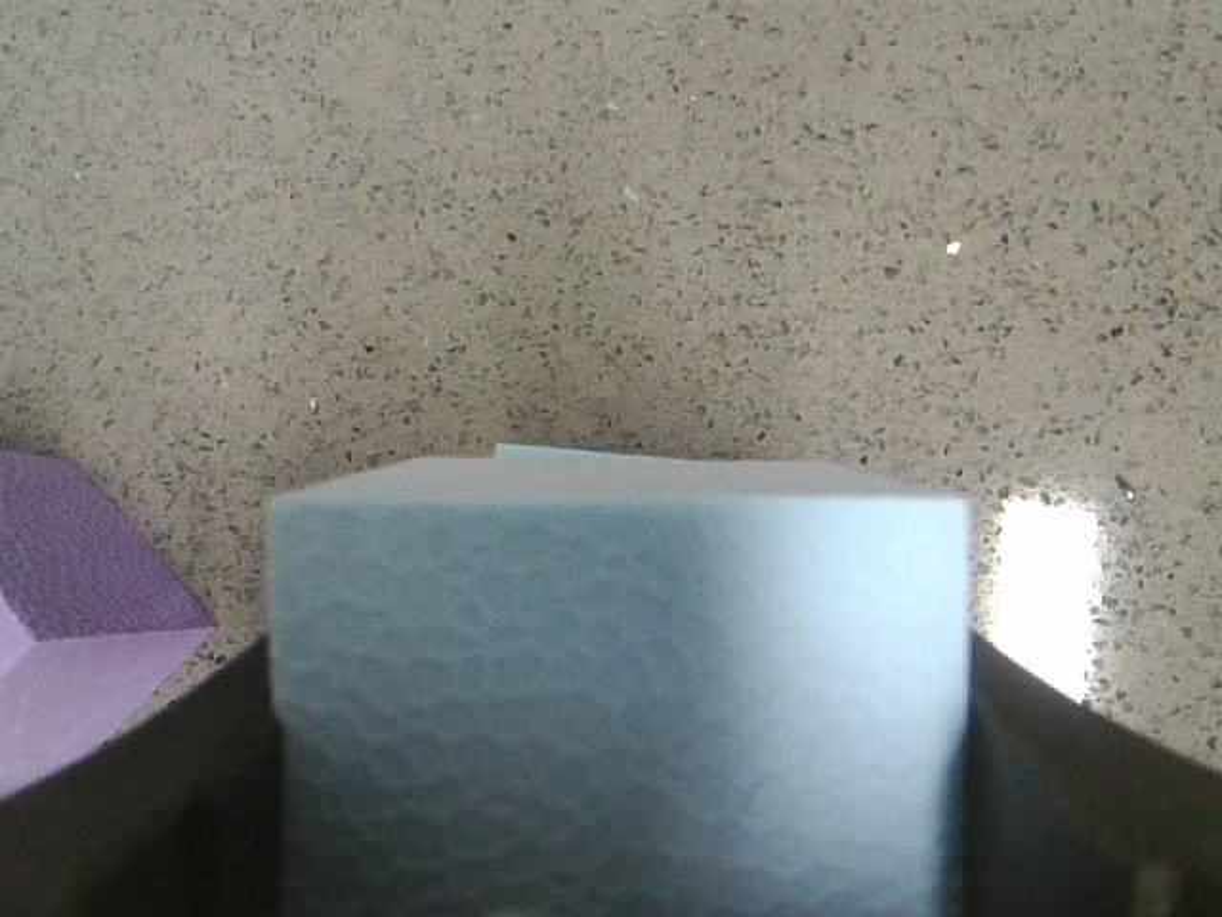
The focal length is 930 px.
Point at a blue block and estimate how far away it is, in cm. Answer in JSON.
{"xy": [579, 686], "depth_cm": 7.9}
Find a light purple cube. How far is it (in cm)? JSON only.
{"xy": [100, 621], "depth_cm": 19.4}
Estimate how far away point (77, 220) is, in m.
0.259
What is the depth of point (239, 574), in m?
0.233
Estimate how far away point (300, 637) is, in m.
0.081
